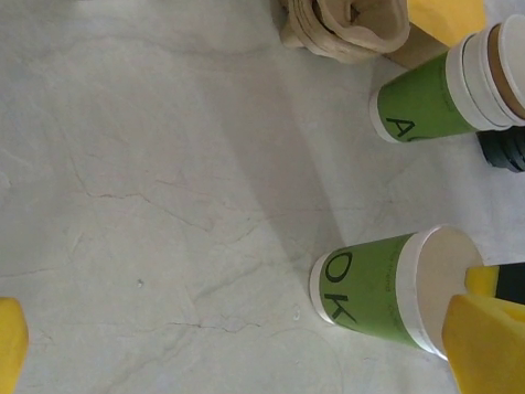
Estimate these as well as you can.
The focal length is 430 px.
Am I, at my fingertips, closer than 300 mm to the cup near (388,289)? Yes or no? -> yes
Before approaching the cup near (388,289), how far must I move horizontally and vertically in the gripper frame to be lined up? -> right 103 mm / down 129 mm
